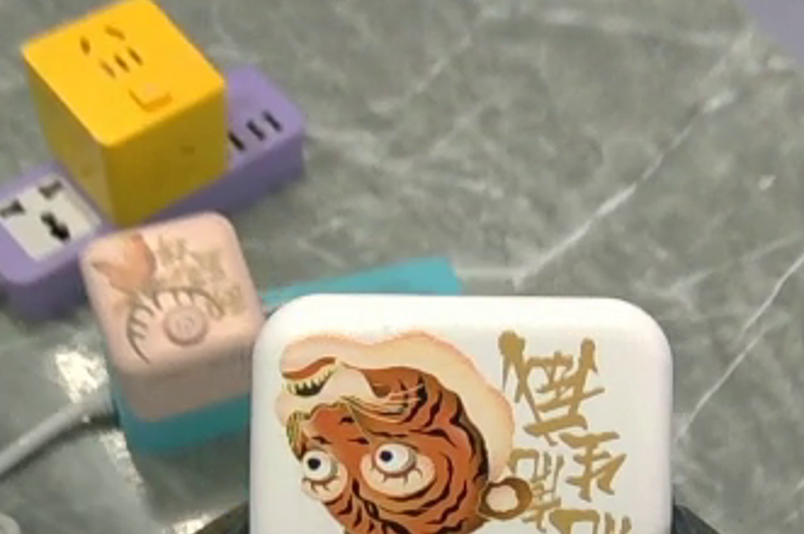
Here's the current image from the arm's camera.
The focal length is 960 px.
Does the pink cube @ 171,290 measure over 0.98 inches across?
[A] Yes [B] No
[A]

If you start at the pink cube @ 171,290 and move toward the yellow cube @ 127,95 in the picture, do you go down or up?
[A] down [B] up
[B]

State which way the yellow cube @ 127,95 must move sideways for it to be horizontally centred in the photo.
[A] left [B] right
[B]

